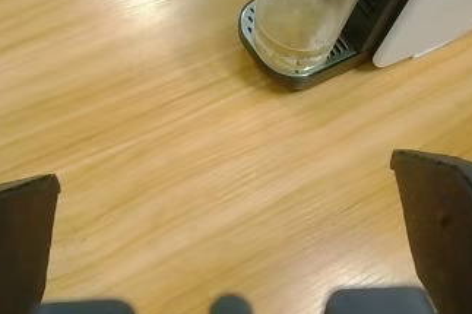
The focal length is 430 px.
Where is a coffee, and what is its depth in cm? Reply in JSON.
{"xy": [304, 16], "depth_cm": 28.3}
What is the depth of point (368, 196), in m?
0.328
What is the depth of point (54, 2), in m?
0.363
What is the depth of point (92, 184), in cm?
30.8
